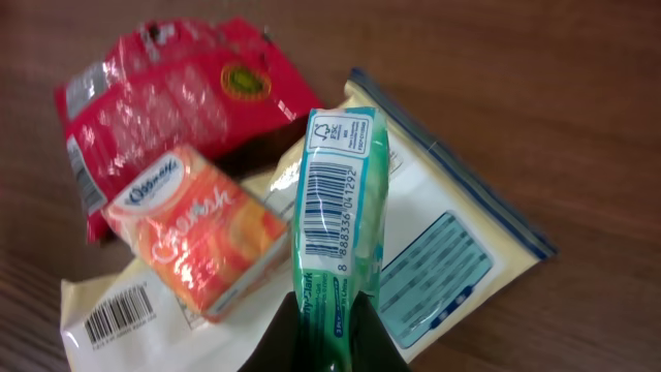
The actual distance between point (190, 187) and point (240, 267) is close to 47 mm.
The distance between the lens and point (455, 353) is 164 mm.
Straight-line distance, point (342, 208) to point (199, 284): 82 mm.
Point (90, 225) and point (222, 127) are 102 mm apart.
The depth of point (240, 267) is 141 mm.
